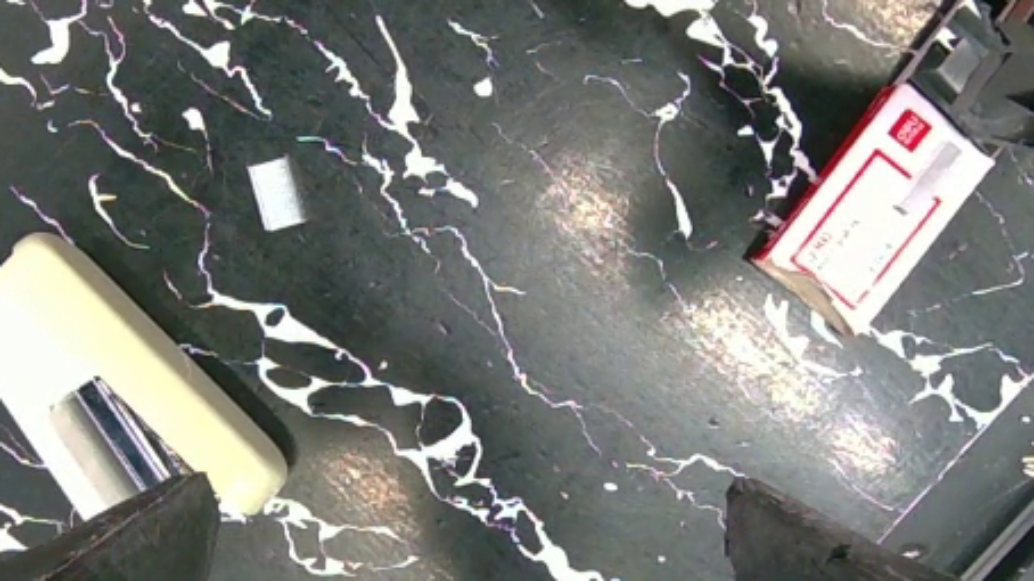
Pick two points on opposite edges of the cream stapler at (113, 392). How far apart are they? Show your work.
Real size ~ 5.1 cm
Edge pixels: (45, 461), (169, 337)
Size in the image = sqrt((169 - 45)**2 + (461 - 337)**2) = 175 px
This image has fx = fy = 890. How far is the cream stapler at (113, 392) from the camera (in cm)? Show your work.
Depth = focal length * real size / size in the image = 890 * 5.1 / 175 = 25.9 cm
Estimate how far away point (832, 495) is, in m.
0.294
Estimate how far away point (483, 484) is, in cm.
29.0
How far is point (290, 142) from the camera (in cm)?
27.7
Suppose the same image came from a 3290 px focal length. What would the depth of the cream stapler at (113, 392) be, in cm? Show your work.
Depth = focal length * real size / size in the image = 3290 * 5.1 / 175 = 95.9 cm
